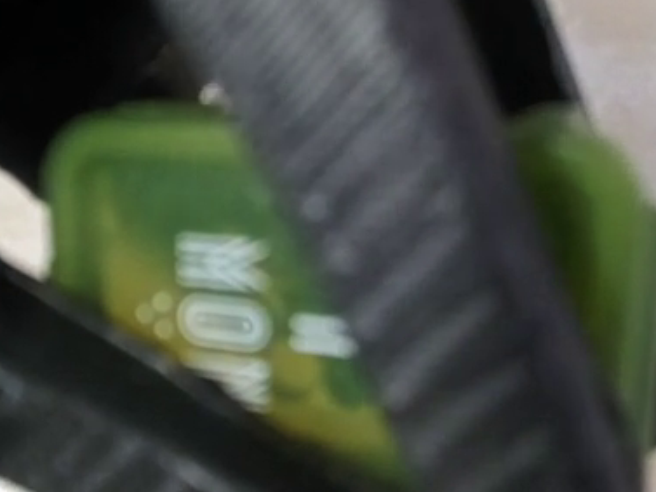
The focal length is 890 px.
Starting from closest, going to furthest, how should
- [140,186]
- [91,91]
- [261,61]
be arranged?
[261,61] < [140,186] < [91,91]

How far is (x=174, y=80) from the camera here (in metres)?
0.09

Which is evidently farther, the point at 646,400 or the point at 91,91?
the point at 91,91

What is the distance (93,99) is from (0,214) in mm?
222

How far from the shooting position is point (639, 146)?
0.29 metres

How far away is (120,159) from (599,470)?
36 mm

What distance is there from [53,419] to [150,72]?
48mm

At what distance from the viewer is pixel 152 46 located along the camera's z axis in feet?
0.29

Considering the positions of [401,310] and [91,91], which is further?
[91,91]

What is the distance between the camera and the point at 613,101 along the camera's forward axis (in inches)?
11.63

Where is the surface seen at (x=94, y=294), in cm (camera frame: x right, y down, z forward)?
(-1.6, 0.3, 6.1)

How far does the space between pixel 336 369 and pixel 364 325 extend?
14mm

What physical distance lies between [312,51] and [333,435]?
2.8 centimetres

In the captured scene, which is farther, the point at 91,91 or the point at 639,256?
the point at 91,91

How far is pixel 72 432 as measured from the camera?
0.05m

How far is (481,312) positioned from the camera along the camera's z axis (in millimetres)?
41

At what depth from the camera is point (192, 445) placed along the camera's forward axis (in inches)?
2.04

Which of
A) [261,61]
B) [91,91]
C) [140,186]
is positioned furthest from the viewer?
[91,91]

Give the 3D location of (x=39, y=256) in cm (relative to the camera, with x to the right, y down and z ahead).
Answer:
(-9.6, 0.3, 28.8)

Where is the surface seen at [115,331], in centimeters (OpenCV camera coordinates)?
(-1.5, 0.6, 6.1)

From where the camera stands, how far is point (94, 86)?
0.295 feet

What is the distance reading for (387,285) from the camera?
4.1cm
